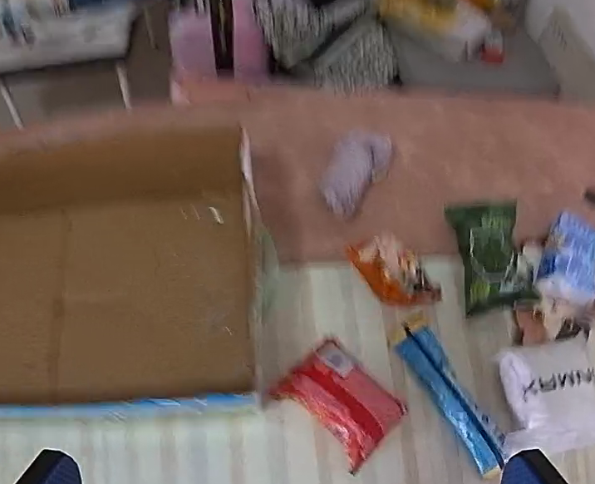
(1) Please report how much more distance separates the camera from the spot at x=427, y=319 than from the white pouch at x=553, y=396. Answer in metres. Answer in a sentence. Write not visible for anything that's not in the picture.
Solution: Taking the white pouch at x=553, y=396 as the reference, the spot at x=427, y=319 is farther away by 0.080 metres.
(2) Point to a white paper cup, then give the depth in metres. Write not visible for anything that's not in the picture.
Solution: not visible
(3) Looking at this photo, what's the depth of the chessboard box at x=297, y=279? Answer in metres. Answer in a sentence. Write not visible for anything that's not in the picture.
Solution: not visible
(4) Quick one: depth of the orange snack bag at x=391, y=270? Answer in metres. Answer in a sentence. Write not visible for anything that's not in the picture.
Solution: Relative to the camera, the orange snack bag at x=391, y=270 sits at a depth of 0.480 metres.
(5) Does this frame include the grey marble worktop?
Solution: nope
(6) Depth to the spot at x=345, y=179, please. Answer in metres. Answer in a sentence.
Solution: The spot at x=345, y=179 has a depth from the camera of 0.529 metres.
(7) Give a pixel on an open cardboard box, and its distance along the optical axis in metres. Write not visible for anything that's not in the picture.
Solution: x=88, y=270, 0.497 metres
